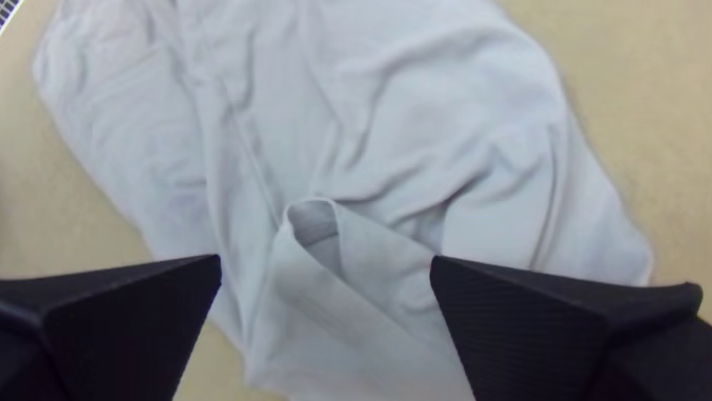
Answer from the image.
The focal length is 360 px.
From this vantage point, how far off is the spot at pixel <626, 271>? (in centimetres) Digits only.
14.4
depth of the spot at pixel <225, 32>
(in centimetres) Digits only.
21.1
Estimate how far from the lens the spot at pixel <201, 129> is. (in centimetres) Digits only.
19.9
Depth comparison between the spot at pixel <212, 86> and the spot at pixel <200, 352>: which is farther?
spot at pixel <212, 86>
What's the distance from my viewpoint to the spot at pixel <527, 291>? (in centimetres) Digits only.
6.7
From the viewpoint of this shot, is the spot at pixel <272, 142> under 9 centimetres away?
Nope
